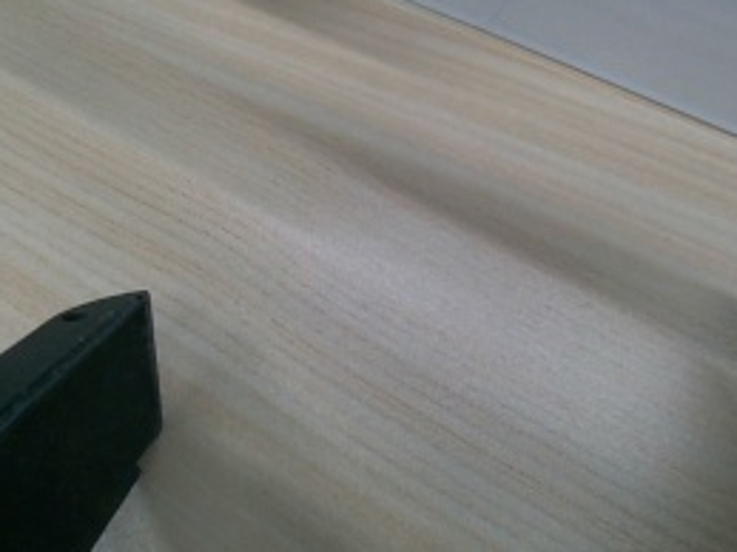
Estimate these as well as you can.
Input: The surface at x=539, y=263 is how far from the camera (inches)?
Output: 4.4 inches
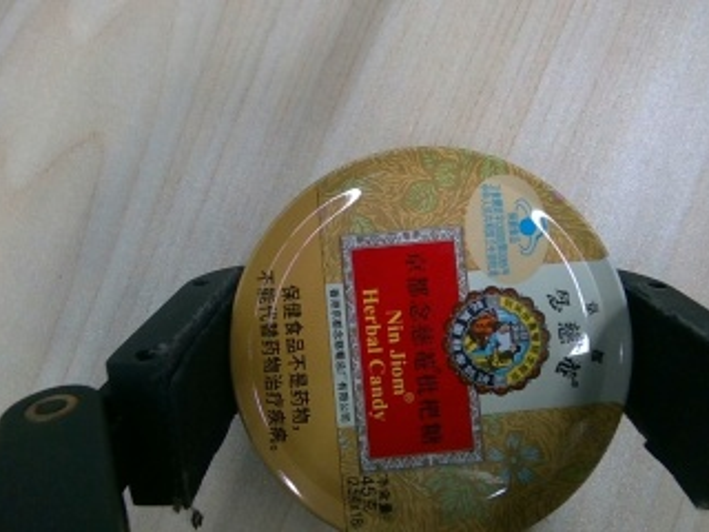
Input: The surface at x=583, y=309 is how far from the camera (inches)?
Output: 2.8 inches
